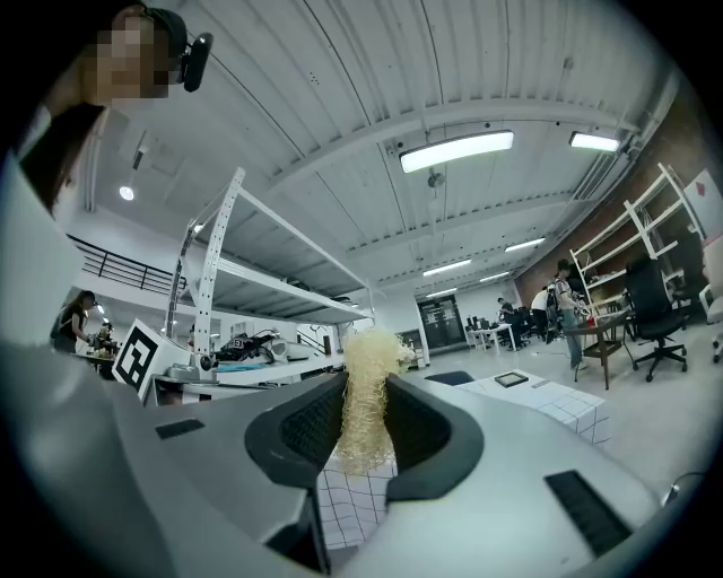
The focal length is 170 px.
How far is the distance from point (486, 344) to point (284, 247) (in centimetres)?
593.6

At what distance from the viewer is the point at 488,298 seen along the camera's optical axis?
4512 mm

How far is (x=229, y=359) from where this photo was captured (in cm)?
77.7

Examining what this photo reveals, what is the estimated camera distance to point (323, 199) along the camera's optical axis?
6.866ft

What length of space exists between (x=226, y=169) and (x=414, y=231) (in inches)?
113.82

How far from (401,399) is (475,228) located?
13.232 feet

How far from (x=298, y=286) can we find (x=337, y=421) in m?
1.282

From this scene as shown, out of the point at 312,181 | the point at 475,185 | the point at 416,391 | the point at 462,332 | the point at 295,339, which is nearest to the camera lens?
the point at 416,391

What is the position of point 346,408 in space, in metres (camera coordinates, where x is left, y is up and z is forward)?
(0.013, -0.078, 0.100)

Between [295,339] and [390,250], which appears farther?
[295,339]

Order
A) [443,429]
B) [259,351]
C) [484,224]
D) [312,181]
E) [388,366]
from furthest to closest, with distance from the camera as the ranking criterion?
[484,224] > [312,181] > [259,351] > [388,366] > [443,429]

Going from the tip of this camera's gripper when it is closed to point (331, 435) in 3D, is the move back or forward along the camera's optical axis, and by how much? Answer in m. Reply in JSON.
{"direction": "back", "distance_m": 0.019}

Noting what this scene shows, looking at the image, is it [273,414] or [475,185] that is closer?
[273,414]

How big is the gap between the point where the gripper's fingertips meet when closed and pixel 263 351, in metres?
1.011

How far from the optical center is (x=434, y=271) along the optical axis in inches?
156.73

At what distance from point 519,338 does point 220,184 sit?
6443 millimetres

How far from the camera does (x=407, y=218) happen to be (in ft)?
8.928

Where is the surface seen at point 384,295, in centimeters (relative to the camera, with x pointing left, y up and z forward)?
(-58.7, -12.6, 512.3)

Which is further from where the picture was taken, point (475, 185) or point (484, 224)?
point (484, 224)

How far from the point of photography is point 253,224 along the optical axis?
3.016ft

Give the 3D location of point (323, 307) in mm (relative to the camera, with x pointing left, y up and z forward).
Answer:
(350, -140, 1412)

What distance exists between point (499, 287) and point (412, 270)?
2.800 m

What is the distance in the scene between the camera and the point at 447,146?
1199 millimetres

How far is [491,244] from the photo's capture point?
374.5 cm

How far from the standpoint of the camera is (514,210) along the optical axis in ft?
7.801

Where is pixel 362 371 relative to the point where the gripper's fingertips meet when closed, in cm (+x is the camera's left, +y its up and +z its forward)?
(-0.5, 0.3, -0.8)

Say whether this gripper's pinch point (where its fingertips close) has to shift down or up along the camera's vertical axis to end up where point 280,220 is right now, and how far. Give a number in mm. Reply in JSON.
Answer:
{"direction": "up", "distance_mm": 501}
